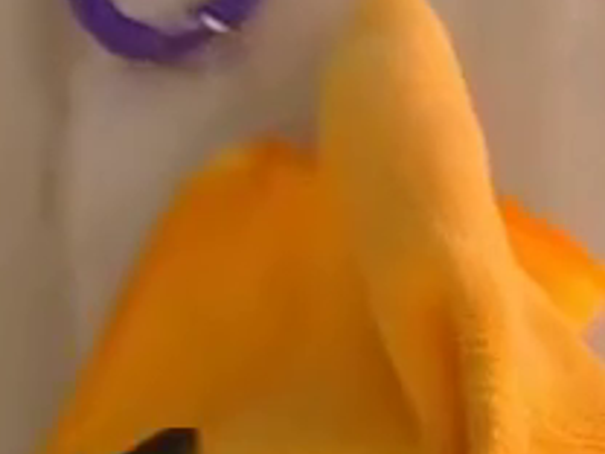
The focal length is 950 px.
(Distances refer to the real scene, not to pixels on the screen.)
distance from the spot at pixel [117, 219] to the spot at pixel [42, 286] is roughly 2.6 cm
The distance between the camera and the spot at pixel [114, 77] comes out to 25.6 cm.
From the spot at pixel [175, 257] to the spot at pixel [114, 77] it is 5.4 cm.
Along the camera's viewing axis, the spot at pixel [42, 286] is 24.7 cm out.
The scene depth at the spot at pixel [173, 210] is 24.0 cm.
The 3D distance between the spot at pixel [161, 196] and the spot at pixel [173, 210] comes to 1.3 cm.
The spot at pixel [117, 219] is at a depth of 25.0 cm.
